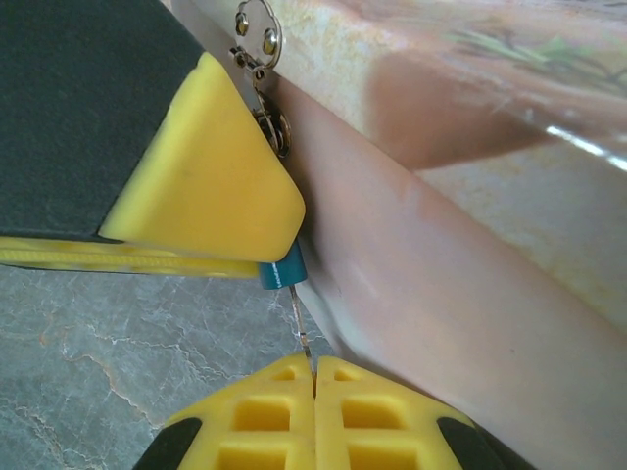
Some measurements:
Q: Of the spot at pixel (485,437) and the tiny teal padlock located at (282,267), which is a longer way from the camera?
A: the tiny teal padlock located at (282,267)
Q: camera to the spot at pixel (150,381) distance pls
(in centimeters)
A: 21.4 cm
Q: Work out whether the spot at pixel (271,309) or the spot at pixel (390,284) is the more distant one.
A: the spot at pixel (271,309)
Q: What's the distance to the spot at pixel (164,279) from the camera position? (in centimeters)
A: 25.5 cm
